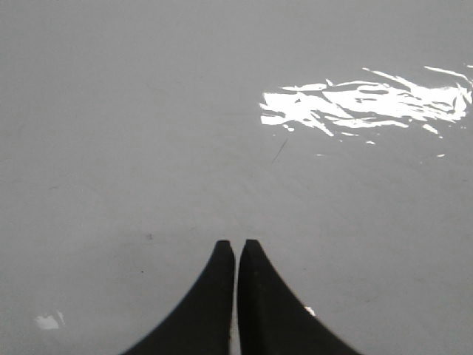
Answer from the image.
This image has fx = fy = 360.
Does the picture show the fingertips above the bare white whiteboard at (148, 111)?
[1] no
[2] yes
[1]
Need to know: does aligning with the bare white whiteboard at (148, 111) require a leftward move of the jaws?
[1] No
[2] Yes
[2]
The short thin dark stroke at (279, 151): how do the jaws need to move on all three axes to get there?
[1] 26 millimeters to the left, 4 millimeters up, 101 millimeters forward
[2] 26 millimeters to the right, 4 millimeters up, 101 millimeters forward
[2]
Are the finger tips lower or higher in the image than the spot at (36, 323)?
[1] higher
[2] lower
[1]
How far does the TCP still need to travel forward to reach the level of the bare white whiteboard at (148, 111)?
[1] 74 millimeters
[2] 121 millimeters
[2]
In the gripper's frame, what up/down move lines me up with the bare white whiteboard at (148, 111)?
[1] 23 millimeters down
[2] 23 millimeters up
[2]
